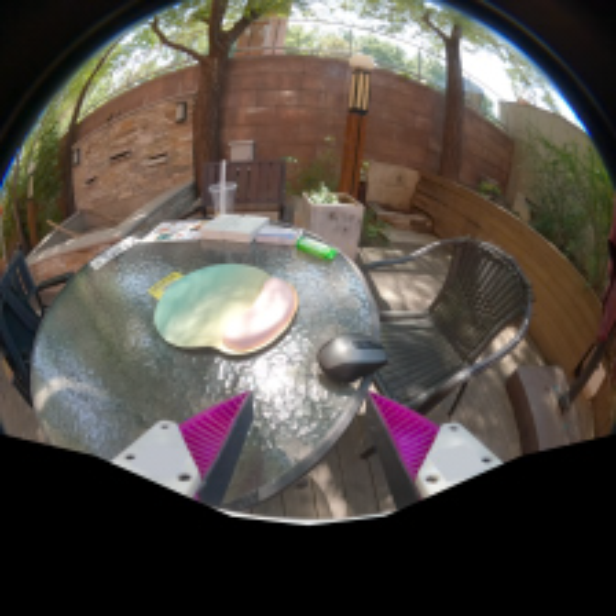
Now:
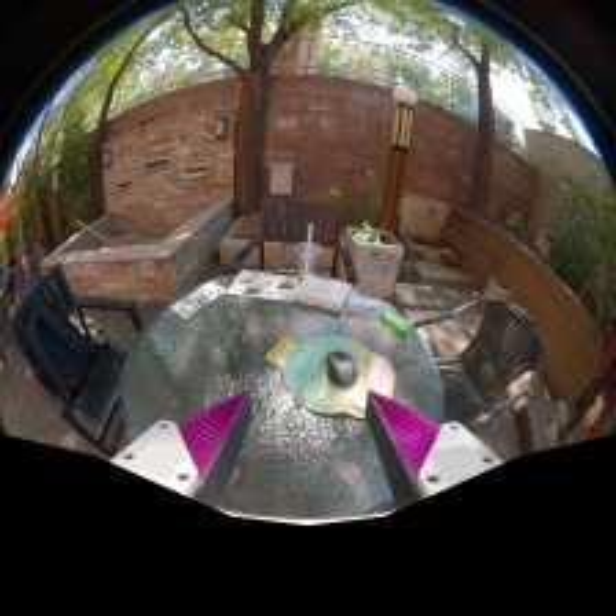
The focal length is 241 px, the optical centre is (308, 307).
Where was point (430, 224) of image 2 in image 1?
[399, 191]
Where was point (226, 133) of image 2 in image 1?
[185, 117]
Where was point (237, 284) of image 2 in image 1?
[153, 234]
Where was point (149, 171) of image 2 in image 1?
[114, 163]
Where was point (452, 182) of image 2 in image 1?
[421, 150]
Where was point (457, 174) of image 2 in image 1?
[426, 141]
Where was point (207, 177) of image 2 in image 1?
[168, 161]
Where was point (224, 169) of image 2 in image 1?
[184, 151]
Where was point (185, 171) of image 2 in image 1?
[147, 159]
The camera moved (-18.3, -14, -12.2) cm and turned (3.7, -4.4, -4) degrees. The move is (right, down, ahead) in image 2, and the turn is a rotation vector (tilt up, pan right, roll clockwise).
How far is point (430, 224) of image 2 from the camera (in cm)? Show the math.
Same point in image 1: (399, 191)
Lens distortion: too large to triangulate
Depth by eye ≈ 330.3 cm
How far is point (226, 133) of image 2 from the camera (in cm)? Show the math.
Same point in image 1: (185, 117)
Lens distortion: too large to triangulate
Depth by eye ≈ 243.8 cm
